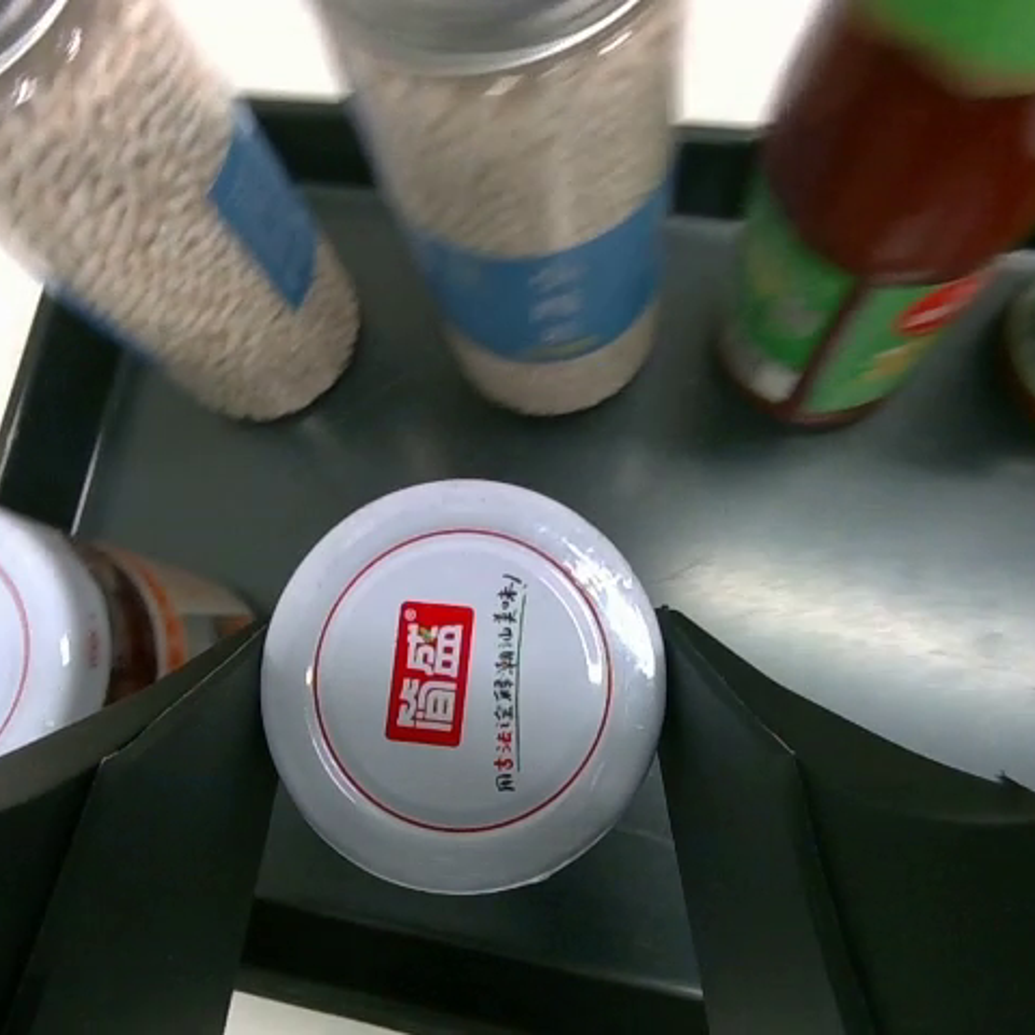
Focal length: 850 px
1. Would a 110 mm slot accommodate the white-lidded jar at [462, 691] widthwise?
yes
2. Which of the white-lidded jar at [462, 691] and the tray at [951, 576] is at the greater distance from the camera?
tray
